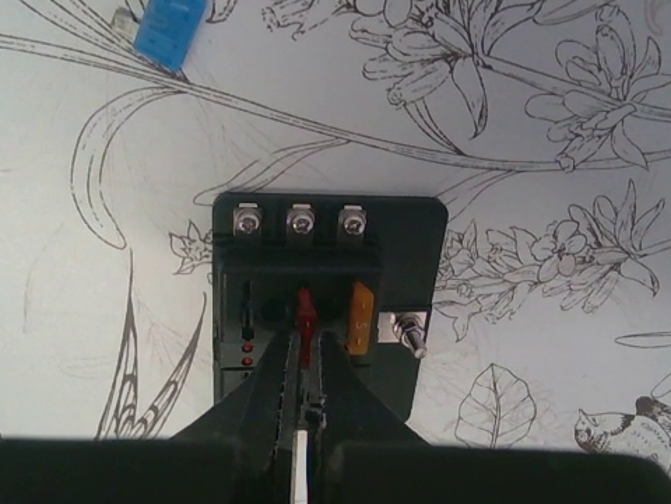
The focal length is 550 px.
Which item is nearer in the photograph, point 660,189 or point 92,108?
point 92,108

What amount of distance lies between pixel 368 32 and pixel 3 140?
0.329ft

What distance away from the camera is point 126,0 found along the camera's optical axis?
0.440 ft

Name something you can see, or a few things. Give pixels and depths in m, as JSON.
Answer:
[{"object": "fuse box", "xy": [420, 240], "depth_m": 0.170}, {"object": "loose blue fuse", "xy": [167, 23], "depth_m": 0.135}, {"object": "orange fuse", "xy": [361, 319], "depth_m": 0.156}, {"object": "small red fuse", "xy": [306, 314], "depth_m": 0.150}]

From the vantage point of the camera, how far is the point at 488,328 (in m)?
0.20

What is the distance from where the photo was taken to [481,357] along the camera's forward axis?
20.1 cm

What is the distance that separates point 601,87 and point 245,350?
0.13m

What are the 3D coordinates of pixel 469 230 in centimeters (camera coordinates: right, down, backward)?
(4.2, -0.7, -17.8)

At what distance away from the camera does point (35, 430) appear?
178mm

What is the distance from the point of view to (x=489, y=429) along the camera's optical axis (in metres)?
0.22

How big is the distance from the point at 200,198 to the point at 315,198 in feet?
0.11

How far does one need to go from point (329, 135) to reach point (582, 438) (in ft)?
0.55

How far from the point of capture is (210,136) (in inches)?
5.94

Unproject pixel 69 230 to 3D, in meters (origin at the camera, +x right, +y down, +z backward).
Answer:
(-0.076, -0.006, -0.154)

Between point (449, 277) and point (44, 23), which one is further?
point (449, 277)

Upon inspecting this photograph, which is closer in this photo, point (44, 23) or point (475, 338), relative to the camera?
point (44, 23)

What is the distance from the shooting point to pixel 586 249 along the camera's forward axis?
0.623 feet

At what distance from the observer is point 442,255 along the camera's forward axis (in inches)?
7.09
